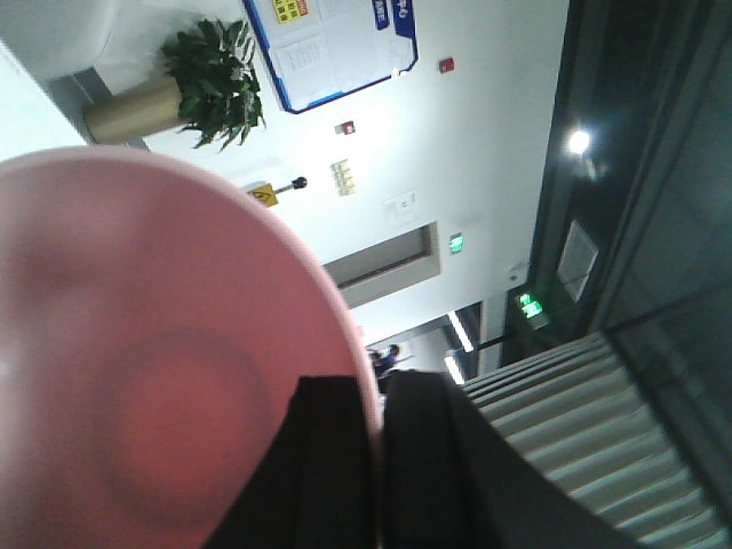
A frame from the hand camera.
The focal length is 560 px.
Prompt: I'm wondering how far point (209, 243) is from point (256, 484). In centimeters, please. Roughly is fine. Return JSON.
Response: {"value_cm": 7}

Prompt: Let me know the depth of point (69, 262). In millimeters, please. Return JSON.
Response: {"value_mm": 146}

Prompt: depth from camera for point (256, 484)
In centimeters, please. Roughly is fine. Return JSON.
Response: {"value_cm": 8}

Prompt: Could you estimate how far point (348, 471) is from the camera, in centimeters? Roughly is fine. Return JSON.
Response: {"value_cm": 8}

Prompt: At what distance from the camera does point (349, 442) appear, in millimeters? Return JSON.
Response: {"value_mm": 89}

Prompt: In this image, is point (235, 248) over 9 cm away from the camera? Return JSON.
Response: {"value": true}

